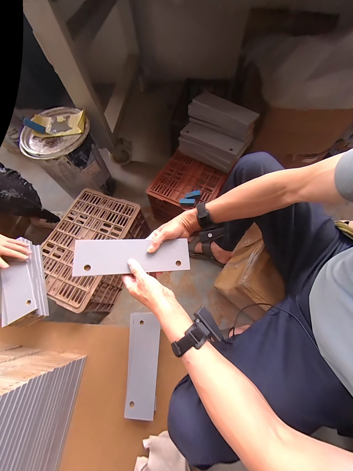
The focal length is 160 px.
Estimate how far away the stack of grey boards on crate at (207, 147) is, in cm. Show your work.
Edge pixels: (180, 132), (239, 157)
Real span ≈ 30.2 cm
Span in the image = sqrt((239 - 180)^2 + (157 - 132)^2) = 64 px
Distance from the camera = focal length * real span / span in the image = 160 * 30.2 / 64 = 75.5 cm
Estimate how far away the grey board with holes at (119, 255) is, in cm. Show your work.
Edge pixels: (73, 259), (188, 252)
Real span ≈ 28.0 cm
Span in the image = sqrt((188 - 73)^2 + (259 - 252)^2) = 115 px
Distance from the camera = focal length * real span / span in the image = 160 * 28.0 / 115 = 39.0 cm
